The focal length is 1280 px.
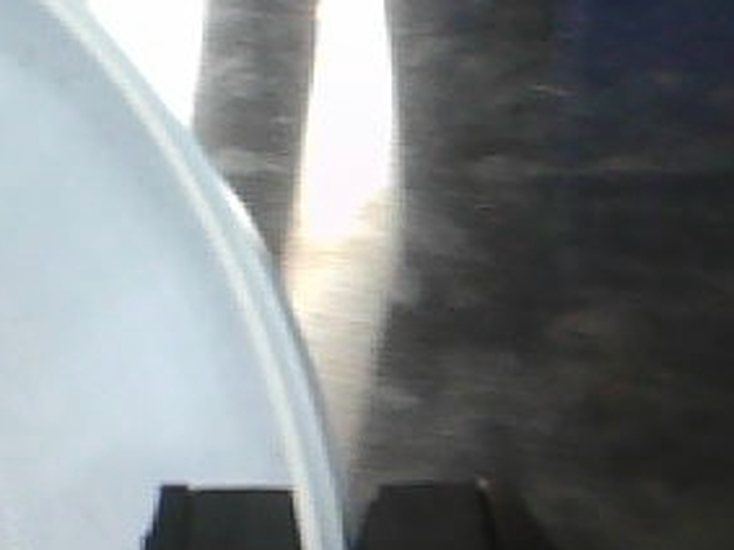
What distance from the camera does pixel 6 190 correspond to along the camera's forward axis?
0.18 m

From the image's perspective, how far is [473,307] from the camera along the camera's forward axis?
377 millimetres

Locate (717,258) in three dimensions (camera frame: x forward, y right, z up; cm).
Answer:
(39.7, 10.7, 0.5)

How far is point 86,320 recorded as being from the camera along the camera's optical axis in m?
0.17

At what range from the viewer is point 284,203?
0.38m

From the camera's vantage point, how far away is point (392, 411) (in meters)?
0.32

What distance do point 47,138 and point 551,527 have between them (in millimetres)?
181

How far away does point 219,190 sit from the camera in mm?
129

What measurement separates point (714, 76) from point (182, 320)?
1.103 feet

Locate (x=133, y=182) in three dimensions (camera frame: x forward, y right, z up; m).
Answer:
(0.151, -0.028, 0.011)

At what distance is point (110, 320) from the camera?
167 mm

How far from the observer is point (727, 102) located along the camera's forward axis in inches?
17.40

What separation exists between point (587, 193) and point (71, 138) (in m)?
0.28

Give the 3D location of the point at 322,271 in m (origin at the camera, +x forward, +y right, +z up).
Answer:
(0.357, -0.012, 0.001)

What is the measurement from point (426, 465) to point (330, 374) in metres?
0.04

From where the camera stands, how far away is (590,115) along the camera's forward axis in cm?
43.9

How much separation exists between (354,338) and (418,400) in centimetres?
2.5

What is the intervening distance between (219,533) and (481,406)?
23.2 centimetres
